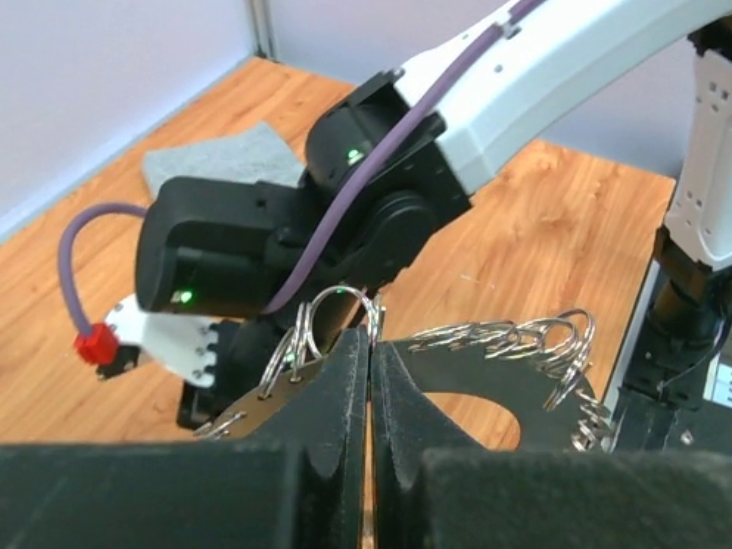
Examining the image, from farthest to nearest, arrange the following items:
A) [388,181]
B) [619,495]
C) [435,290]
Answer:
[435,290]
[388,181]
[619,495]

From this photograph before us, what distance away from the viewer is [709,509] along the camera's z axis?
32 mm

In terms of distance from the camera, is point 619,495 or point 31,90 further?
point 31,90

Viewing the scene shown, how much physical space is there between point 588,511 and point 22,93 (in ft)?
2.71

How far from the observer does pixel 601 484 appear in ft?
0.11

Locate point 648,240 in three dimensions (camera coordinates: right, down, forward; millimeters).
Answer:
(343, -41, 691)

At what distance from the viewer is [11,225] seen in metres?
0.73

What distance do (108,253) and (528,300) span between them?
498 mm

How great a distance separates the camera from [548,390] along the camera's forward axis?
0.548 feet

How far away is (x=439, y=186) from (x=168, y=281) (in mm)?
139

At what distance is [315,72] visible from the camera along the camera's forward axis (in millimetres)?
1039

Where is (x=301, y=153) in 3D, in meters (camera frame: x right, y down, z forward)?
(-0.092, -0.171, 0.818)

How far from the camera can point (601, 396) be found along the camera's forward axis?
55.8 centimetres

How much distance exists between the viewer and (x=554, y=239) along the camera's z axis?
69.7cm

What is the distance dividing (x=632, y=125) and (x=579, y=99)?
0.60 metres

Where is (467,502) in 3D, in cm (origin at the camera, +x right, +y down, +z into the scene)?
(0.6, 1.3, 3.2)

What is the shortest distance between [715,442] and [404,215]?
42.7cm

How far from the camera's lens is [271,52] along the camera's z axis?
1048 millimetres

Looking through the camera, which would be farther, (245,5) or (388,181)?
(245,5)

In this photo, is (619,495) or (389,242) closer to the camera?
(619,495)

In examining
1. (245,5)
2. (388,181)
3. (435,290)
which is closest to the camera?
(388,181)

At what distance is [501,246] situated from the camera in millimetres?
691

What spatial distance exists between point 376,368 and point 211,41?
0.95 metres
